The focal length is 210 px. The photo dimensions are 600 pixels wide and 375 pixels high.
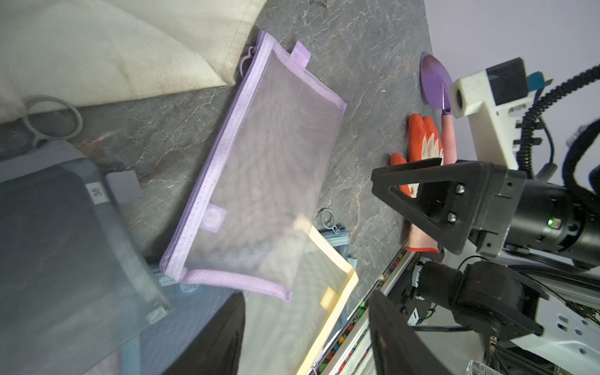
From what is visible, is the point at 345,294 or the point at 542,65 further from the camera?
the point at 542,65

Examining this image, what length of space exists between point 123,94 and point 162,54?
0.038m

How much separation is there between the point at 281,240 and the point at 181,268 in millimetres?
95

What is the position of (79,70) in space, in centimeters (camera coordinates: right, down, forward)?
(-13.6, -6.8, 13.1)

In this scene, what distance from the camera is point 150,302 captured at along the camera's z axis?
0.151 meters

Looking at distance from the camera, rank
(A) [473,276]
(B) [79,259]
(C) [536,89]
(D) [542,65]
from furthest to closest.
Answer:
(D) [542,65] → (A) [473,276] → (C) [536,89] → (B) [79,259]

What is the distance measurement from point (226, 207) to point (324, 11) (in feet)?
0.780

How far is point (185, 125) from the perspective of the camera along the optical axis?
17.2 cm

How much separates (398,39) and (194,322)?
17.23 inches

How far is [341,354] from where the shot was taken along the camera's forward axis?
29.4 centimetres

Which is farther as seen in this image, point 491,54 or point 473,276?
point 491,54

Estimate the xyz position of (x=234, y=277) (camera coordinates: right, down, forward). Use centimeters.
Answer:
(-5.8, 7.5, 19.1)

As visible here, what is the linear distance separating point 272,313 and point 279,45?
25.6 centimetres

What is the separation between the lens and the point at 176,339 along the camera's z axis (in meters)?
0.175

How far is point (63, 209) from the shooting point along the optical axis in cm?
13.5

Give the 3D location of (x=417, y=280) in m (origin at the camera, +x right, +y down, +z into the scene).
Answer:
(0.200, 0.148, 0.361)

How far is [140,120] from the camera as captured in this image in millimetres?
156

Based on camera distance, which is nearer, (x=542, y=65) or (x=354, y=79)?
(x=354, y=79)

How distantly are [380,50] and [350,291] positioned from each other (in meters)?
0.319

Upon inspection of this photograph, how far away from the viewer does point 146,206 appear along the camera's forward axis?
16.0cm

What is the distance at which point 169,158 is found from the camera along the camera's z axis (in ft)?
0.550

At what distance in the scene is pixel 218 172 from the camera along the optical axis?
0.179 m

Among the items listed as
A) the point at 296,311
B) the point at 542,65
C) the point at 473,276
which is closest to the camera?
the point at 296,311
